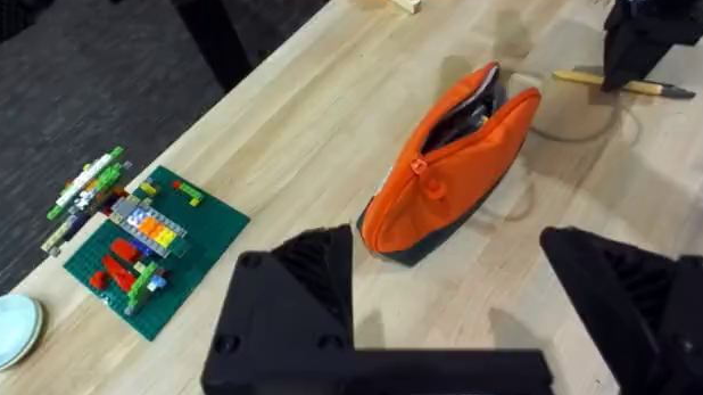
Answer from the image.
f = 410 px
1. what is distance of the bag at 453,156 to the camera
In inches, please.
Roughly 14.5 inches.
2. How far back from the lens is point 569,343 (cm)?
It's about 36.1 centimeters away.
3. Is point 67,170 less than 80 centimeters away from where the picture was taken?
No
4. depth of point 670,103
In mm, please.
Depth: 469 millimeters.
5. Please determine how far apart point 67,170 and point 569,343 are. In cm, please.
My estimate is 203.9 centimeters.
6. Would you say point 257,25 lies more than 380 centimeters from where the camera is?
No
